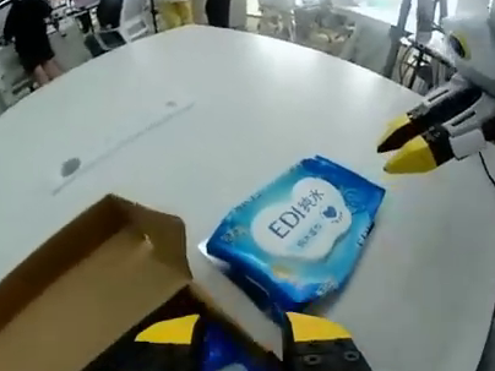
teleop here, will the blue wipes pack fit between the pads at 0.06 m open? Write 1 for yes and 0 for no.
0
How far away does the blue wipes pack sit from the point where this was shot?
Approx. 0.234 m.
